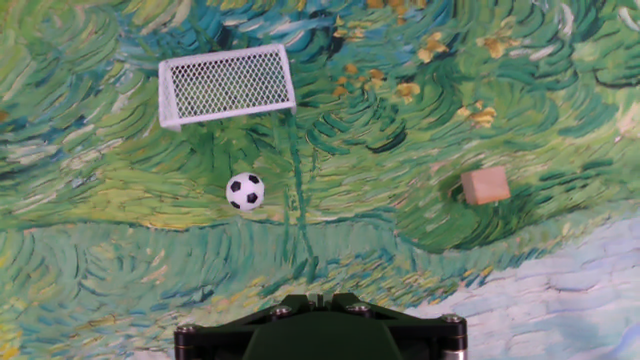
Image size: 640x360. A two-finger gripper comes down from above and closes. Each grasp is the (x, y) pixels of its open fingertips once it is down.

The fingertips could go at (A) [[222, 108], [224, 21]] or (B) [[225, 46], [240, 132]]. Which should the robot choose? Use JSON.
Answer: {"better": "B", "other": "finger_hits_object"}

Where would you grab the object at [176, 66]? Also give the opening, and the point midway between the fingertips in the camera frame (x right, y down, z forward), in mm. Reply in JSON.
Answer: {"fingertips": [[225, 42], [240, 136]], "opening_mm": 90, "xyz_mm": [-87, -92, 431]}

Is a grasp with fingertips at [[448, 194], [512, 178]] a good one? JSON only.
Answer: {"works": true}

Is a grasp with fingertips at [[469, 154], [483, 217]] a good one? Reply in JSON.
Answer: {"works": true}

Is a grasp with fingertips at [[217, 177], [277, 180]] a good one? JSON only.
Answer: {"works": true}

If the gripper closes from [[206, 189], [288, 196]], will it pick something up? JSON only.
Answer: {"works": true}

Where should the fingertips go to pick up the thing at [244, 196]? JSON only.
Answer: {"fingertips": [[242, 162], [252, 220]]}

